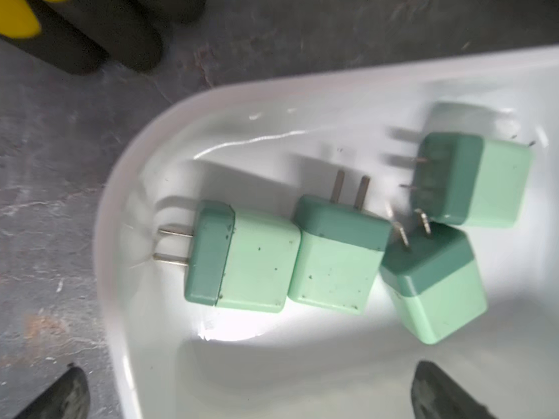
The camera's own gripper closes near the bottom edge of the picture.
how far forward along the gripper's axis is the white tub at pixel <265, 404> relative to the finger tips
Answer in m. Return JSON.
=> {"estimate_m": 0.058}
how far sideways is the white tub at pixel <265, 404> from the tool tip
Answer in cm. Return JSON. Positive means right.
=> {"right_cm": 1.2}
